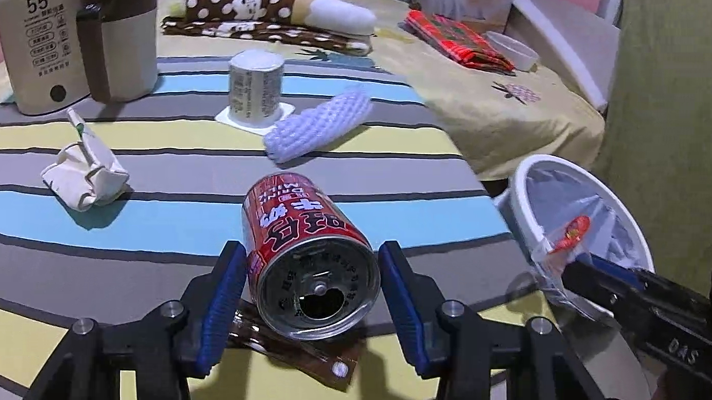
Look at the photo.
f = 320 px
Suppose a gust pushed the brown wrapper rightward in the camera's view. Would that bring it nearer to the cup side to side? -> yes
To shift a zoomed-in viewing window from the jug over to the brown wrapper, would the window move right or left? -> right
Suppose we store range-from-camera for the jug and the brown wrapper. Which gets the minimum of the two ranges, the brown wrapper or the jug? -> the brown wrapper
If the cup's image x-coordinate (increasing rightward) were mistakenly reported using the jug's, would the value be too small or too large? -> too small
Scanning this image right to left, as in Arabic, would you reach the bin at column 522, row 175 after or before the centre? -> before
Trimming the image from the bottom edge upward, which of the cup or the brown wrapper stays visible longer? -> the cup
